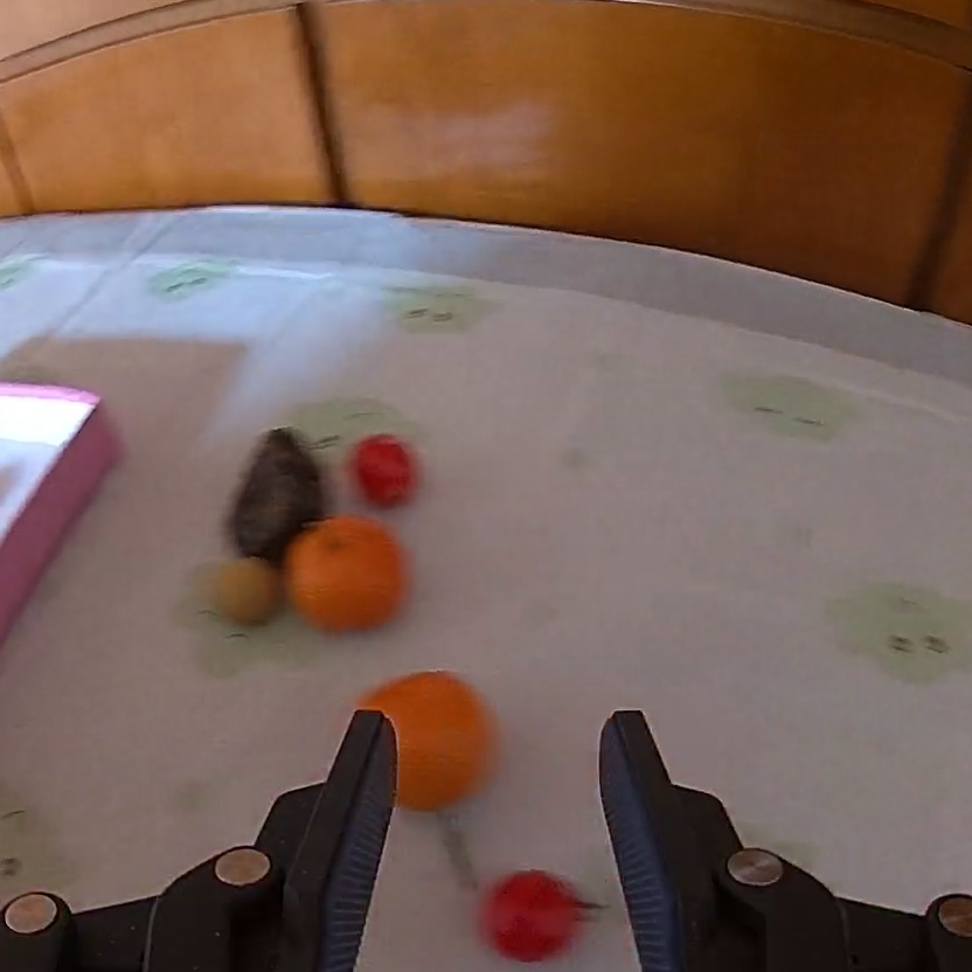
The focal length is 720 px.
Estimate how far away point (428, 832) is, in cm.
20.1
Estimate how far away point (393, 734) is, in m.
0.114
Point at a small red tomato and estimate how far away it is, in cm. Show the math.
Pixel: (384, 469)
Edges: (368, 436), (401, 503)
Apparent span = √((401 − 368)² + (503 − 436)²) = 75 px
Physical span ≈ 2.9 cm
Depth = focal length × physical span / apparent span = 720 × 2.9 / 75 = 27.8 cm
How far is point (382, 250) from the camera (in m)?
0.399
